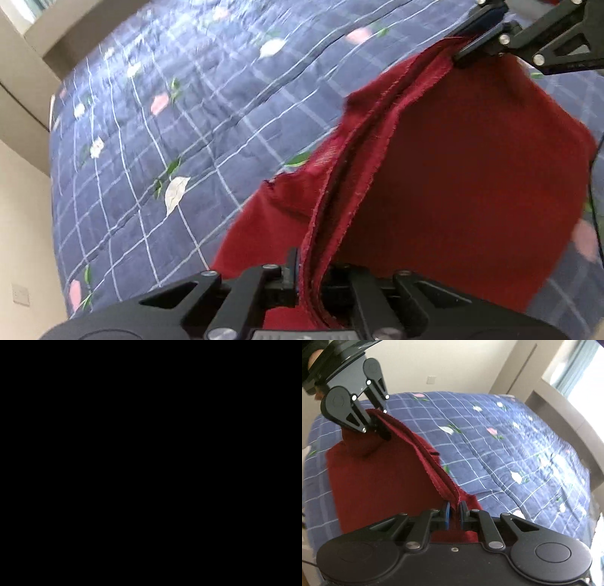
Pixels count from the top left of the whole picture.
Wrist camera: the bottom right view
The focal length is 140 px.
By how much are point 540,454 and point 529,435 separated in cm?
13.2

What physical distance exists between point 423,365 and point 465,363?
48.3 centimetres

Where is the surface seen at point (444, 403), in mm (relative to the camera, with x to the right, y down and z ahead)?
(-45, -282, 557)

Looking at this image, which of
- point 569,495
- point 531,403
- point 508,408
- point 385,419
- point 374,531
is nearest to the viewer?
point 374,531

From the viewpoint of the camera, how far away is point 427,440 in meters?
0.404

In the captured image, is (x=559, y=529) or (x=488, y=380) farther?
(x=488, y=380)

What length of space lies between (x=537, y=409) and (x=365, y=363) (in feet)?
6.425

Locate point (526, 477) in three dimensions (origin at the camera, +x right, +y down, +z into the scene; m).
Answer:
(0.262, 0.026, 0.468)

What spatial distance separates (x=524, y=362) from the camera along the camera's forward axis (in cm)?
118.8

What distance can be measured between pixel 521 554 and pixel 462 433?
45.7cm

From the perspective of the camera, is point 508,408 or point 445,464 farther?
point 508,408

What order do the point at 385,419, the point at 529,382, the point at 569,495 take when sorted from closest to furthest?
1. the point at 385,419
2. the point at 569,495
3. the point at 529,382

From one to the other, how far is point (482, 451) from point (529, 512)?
25.1 cm

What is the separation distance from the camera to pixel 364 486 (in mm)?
235

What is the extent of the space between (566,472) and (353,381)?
93.5 cm

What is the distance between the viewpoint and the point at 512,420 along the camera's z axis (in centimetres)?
70.6

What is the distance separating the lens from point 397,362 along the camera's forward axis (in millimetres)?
881

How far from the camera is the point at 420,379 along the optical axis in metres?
1.155

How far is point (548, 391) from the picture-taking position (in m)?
1.160

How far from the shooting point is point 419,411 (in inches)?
18.55

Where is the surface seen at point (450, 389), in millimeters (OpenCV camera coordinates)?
(-53, -929, 1444)

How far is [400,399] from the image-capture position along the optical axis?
0.471 metres

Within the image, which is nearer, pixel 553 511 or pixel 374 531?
pixel 374 531
